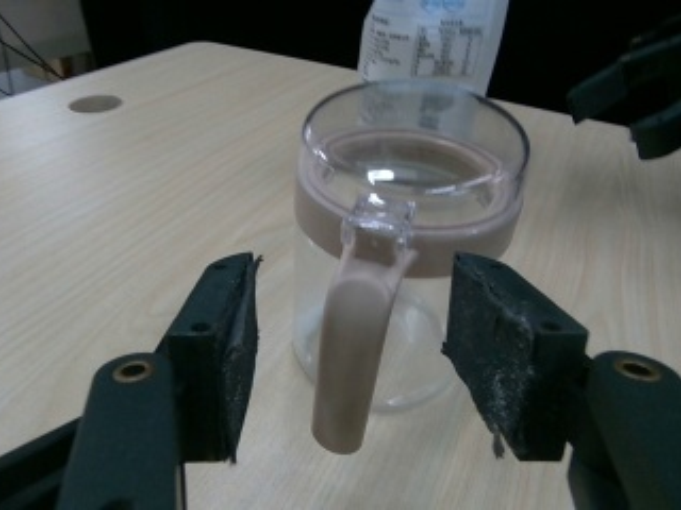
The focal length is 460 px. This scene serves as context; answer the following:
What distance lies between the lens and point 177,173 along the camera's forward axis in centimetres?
34.1

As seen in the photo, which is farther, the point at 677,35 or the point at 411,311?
the point at 677,35

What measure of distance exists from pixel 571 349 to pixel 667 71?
1.032 feet

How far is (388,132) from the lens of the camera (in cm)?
17.7

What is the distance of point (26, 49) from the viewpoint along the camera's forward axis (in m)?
1.37

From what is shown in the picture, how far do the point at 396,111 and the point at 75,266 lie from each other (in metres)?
0.20

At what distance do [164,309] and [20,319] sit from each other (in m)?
0.07

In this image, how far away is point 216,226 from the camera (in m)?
0.29

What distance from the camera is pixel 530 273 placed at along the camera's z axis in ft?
0.91

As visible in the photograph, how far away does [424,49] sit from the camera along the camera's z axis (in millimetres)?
262

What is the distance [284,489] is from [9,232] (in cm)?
23.2

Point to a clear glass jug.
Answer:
(411, 228)

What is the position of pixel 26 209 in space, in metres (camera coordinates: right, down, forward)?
(-0.205, -0.030, 0.290)

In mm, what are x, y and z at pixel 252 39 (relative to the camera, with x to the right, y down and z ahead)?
(-209, -508, 1075)

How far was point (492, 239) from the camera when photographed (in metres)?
0.14

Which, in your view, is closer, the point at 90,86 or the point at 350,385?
the point at 350,385

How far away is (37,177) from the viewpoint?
0.32 metres
